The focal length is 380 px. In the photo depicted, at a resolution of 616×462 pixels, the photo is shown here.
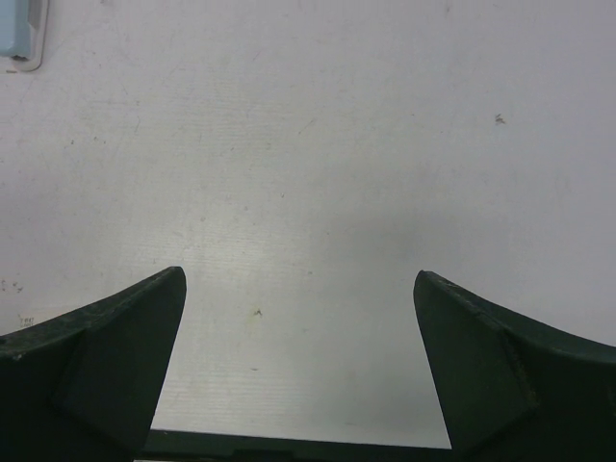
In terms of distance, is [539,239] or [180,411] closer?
[180,411]

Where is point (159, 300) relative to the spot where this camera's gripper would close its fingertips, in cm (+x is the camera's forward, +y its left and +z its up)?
(-2.6, 4.5, -0.4)

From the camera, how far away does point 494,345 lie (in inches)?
3.44

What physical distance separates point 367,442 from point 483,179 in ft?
0.890

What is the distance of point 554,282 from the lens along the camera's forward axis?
0.356 meters

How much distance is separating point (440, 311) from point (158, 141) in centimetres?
35.0

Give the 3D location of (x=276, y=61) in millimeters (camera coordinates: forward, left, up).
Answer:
(406, 32, 181)

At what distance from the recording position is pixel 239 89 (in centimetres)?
39.9

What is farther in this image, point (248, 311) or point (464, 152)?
point (464, 152)

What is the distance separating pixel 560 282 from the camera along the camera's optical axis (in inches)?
14.00

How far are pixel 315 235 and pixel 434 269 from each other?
118 millimetres

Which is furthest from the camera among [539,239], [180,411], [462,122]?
[462,122]

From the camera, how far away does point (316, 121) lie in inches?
15.39

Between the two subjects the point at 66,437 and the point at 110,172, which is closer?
the point at 66,437

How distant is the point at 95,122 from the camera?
0.392m

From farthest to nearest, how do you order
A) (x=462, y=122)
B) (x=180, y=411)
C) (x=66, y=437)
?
1. (x=462, y=122)
2. (x=180, y=411)
3. (x=66, y=437)

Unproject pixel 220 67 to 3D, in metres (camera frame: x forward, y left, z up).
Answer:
(0.404, 0.091, 0.174)

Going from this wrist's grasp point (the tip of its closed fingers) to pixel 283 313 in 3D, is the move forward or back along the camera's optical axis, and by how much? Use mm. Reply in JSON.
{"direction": "forward", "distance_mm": 201}

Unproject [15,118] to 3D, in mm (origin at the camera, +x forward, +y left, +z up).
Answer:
(393, 304, 116)

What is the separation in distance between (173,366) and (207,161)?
0.650 ft

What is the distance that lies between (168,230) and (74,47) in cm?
23.8

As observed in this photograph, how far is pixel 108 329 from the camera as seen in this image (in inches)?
3.57

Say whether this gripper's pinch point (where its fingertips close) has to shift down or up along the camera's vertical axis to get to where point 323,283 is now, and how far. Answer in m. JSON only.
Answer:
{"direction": "down", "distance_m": 0.032}

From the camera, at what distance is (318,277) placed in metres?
0.357

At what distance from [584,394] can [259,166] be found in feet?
1.131

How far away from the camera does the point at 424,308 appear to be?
5.34 inches

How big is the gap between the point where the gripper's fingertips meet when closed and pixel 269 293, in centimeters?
21.1
